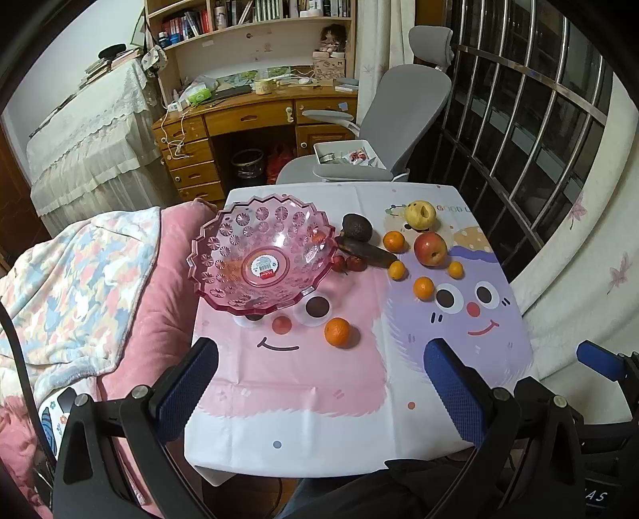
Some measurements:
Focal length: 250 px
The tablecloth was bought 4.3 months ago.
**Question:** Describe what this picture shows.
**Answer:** A pink scalloped bowl and assorted fruit sit on a table with a cartoon-face cloth, beside a bed, with a wooden desk and a grey chair behind.

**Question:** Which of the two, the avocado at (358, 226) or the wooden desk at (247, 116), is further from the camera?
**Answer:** The wooden desk.

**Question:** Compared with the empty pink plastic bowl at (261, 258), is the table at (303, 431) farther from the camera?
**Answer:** No.

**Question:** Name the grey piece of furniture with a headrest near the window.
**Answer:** An office chair

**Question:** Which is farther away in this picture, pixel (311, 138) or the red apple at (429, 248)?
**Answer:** Pixel (311, 138).

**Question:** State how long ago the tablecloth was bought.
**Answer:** 4.3 months ago

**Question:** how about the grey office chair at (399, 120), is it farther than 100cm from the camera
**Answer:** No.

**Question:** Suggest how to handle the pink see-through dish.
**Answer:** Grip the rim gently and keep it level

